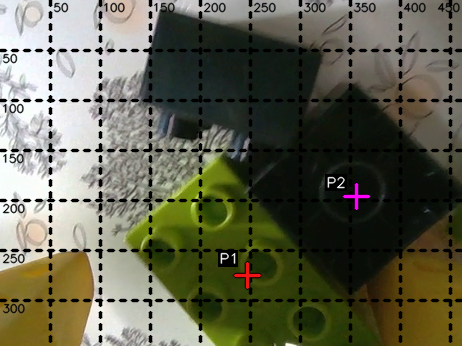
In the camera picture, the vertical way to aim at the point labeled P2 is up.
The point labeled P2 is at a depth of 7.9 centimetres.
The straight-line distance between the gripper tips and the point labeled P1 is 1.1 centimetres.
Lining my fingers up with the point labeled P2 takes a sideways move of 2.6 centimetres to the right.
